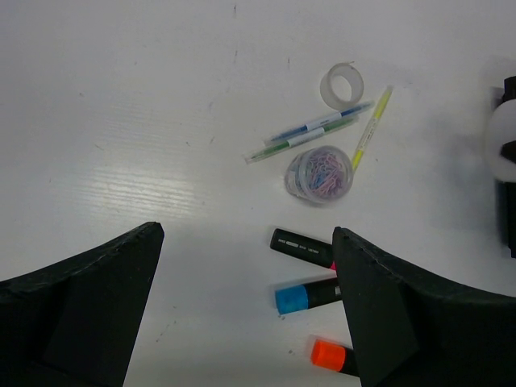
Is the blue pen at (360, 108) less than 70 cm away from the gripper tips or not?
yep
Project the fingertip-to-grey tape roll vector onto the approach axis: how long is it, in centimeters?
about 29.1 cm
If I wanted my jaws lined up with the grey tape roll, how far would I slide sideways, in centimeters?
right 11.2 cm
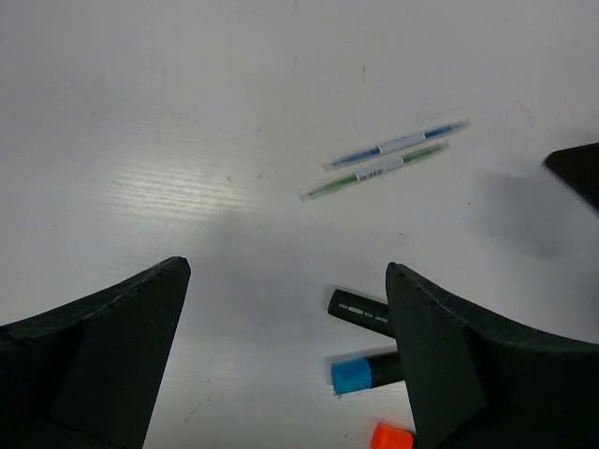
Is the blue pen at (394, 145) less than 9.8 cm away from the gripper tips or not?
nope
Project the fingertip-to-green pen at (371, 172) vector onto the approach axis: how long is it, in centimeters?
about 17.4 cm
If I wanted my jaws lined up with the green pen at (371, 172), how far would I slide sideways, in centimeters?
right 7.1 cm
